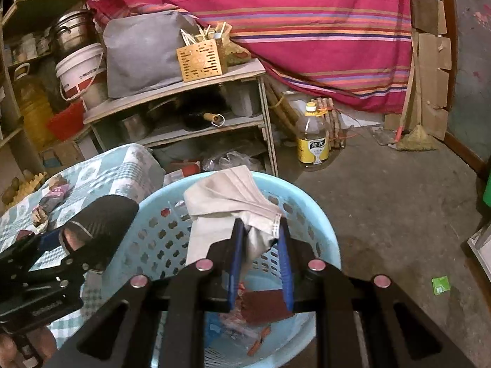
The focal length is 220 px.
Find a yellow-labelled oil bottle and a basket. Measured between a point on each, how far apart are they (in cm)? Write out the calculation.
Yellow-labelled oil bottle: pixel (311, 127), depth ≈ 99.1 cm
Basket: pixel (202, 59), depth ≈ 65.3 cm
Gap across the image ≈ 47.5 cm
Depth gap = 99.1 − 65.3 = 33.8 cm
Distance = √(gap across the image² + depth gap²) = √(47.5² + 33.8²) = 58.3 cm
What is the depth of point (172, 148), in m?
1.009
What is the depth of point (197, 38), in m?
0.643
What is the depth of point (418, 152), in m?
1.057
